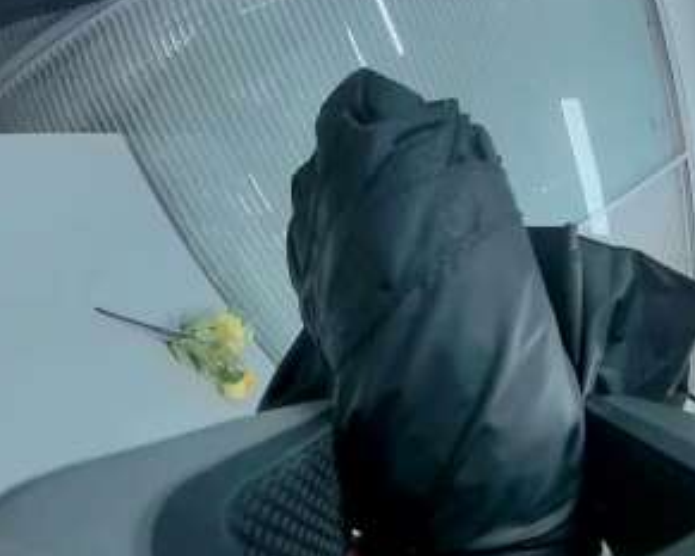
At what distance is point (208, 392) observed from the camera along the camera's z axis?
0.648 metres

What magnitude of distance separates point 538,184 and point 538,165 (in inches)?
2.33

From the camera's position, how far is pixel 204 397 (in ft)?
2.054

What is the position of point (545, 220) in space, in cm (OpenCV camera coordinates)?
(60.2, -17.0, 98.2)

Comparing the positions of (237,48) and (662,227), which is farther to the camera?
(662,227)

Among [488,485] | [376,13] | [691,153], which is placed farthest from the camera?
[691,153]

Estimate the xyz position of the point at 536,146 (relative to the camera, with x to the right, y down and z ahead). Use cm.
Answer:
(53.0, -38.0, 89.2)

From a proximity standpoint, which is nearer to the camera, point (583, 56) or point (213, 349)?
point (213, 349)

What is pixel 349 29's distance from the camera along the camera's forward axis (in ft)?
2.437

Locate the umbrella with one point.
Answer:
(440, 335)

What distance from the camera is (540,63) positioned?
2.631 ft

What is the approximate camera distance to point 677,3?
0.732m

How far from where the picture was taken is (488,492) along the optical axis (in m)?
0.066

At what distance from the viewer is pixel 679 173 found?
996 millimetres

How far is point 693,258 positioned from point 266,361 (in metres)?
1.808

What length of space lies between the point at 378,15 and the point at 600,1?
0.748m

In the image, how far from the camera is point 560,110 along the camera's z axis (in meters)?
0.859

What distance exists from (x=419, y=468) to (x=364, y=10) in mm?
933
